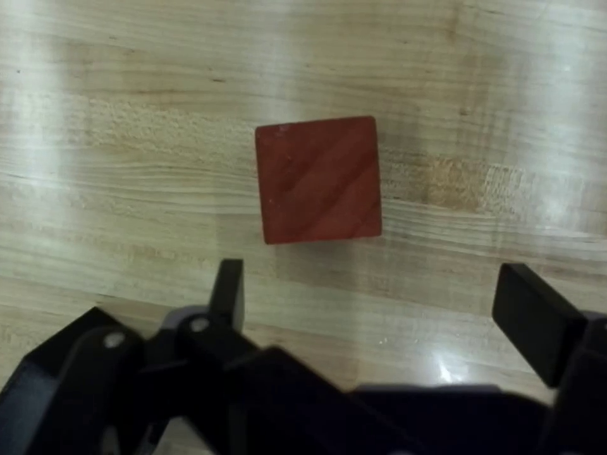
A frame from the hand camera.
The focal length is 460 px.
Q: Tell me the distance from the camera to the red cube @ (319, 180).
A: Around 18.5 centimetres.
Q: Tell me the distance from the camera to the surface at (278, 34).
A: Around 23.1 centimetres.
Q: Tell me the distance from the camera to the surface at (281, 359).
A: Around 9.3 centimetres.
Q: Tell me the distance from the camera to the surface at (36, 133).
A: Around 23.9 centimetres.
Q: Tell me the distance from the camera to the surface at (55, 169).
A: Around 24.1 centimetres.
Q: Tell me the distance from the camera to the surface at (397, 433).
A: Around 7.4 centimetres.
